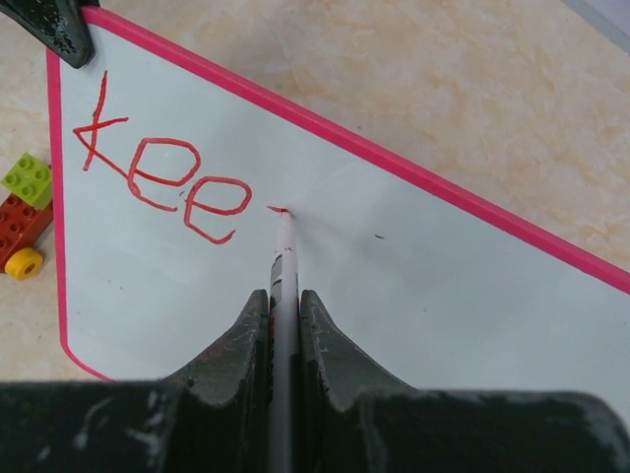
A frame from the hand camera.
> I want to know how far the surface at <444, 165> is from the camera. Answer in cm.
~40.7 centimetres.
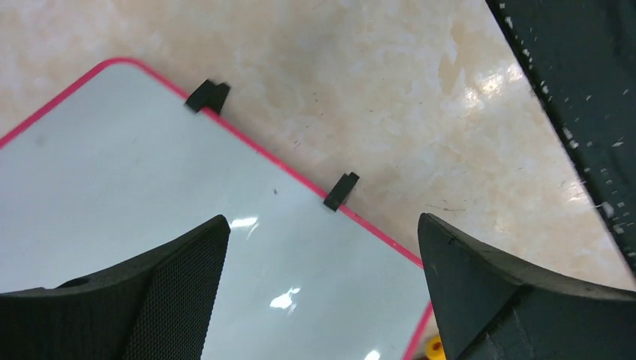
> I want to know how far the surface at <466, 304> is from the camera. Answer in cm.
~9.8 centimetres.
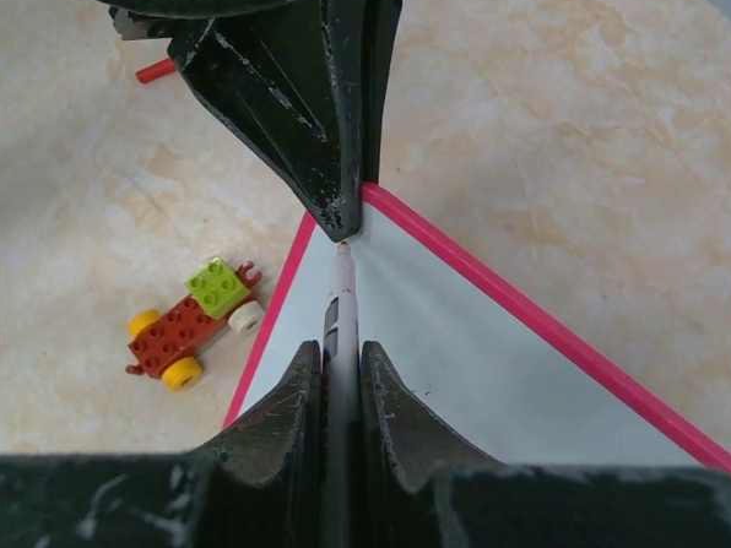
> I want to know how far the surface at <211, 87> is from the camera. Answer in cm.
~17.8 centimetres.
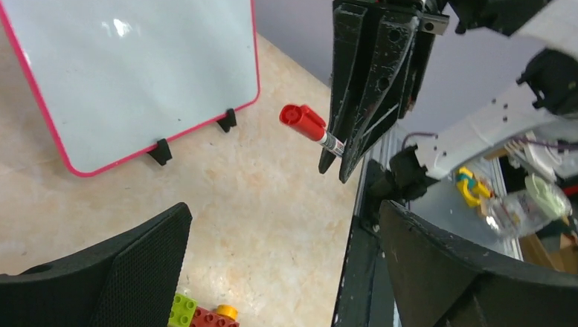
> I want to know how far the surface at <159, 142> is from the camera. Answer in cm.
~44.3 centimetres.
